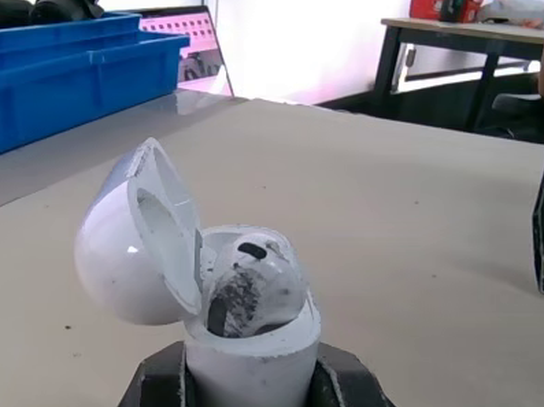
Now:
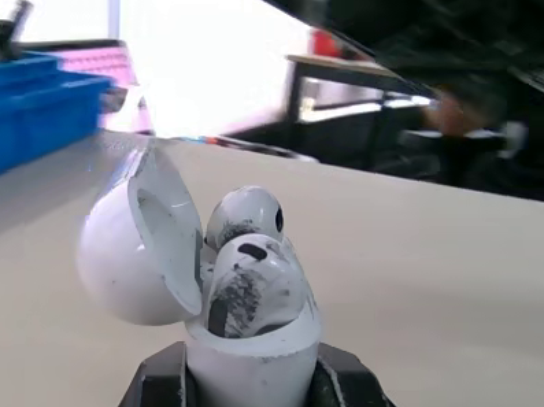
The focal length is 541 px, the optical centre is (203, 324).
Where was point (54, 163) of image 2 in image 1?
[128, 118]
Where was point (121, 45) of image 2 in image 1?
[204, 11]
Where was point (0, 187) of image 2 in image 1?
[75, 138]
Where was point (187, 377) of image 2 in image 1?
on the gripper
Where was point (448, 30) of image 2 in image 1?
out of view
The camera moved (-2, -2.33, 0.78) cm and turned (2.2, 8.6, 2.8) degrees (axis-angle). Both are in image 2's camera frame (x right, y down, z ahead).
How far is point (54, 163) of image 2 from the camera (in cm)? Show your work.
Same point in image 1: (128, 118)
Lens distortion: small
Corrected for the turn = (128, 118) rotated by (-2.2, -8.6, -2.8) degrees = (35, 141)
Shift in y = 141 - 163 = -22 px
Pixels from centre = 141 - 324 = -183 px
Depth = (focal length · move down - pixels from centre · move ahead) / shift = (541 · (-2.33) - (-183) · 0.78) / (-22) = (-1260.53 - (-142.74)) / (-22) = -1117.79 / (-22) = 50.8 cm
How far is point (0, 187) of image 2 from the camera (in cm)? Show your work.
Same point in image 1: (75, 138)
Lens distortion: small
Corrected for the turn = (75, 138) rotated by (-2.2, -8.6, -2.8) degrees = (-21, 161)
Shift in y = 161 - 187 = -26 px
Pixels from centre = 161 - 324 = -163 px
Depth = (focal length · move down - pixels from centre · move ahead) / shift = (541 · (-2.33) - (-163) · 0.78) / (-26) = (-1260.53 - (-127.14)) / (-26) = -1133.39 / (-26) = 43.6 cm
